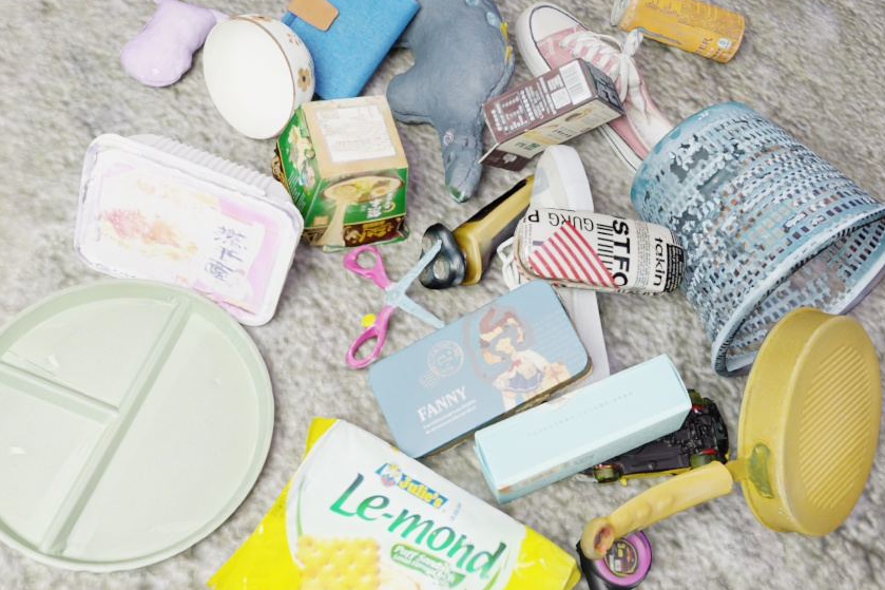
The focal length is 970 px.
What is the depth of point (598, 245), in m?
0.793
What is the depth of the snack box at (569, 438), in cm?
79.2
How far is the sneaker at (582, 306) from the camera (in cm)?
88.1
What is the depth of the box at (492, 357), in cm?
79.1
